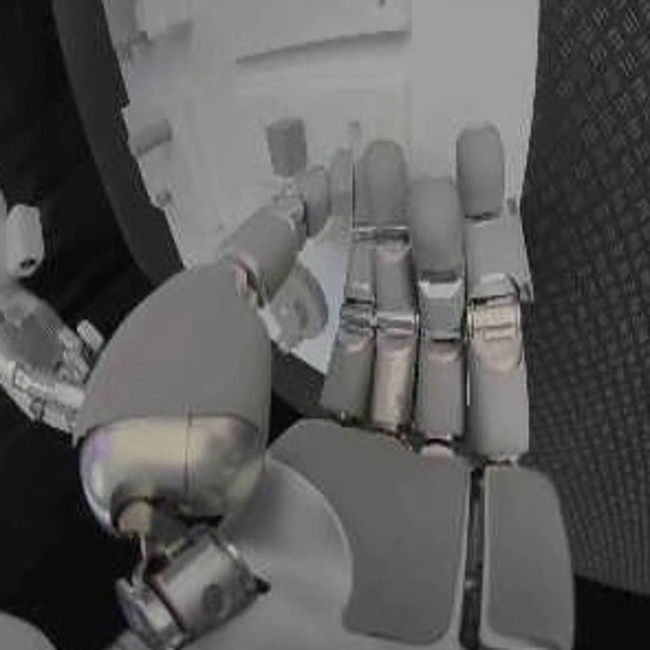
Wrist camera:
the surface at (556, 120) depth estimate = 82 mm
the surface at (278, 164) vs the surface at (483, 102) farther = the surface at (278, 164)
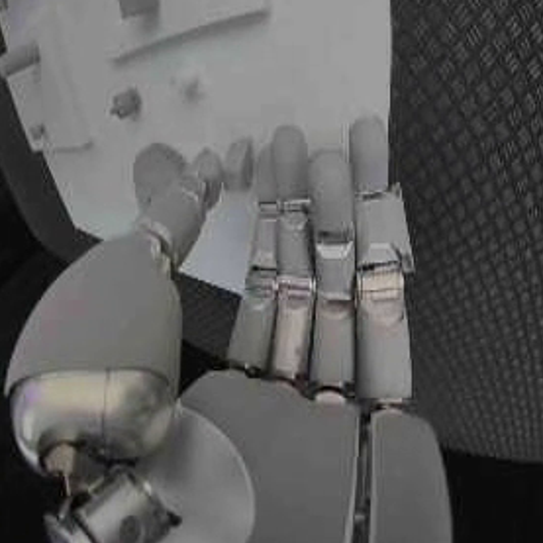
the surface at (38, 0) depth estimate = 109 mm
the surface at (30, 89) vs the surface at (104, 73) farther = the surface at (30, 89)
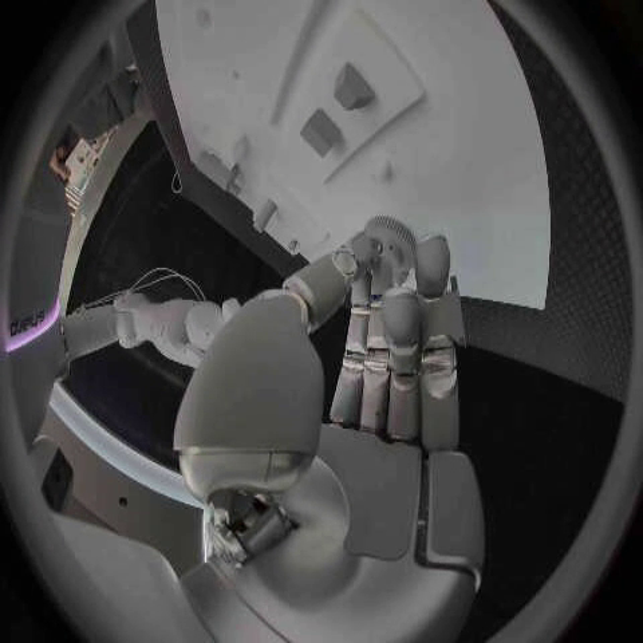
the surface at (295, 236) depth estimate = 283 mm
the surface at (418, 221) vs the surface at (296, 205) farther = the surface at (296, 205)
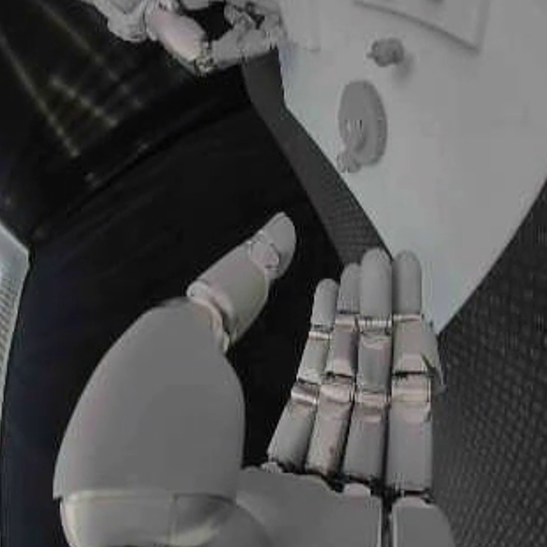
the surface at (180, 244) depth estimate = 1024 mm
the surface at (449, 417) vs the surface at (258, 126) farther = the surface at (258, 126)
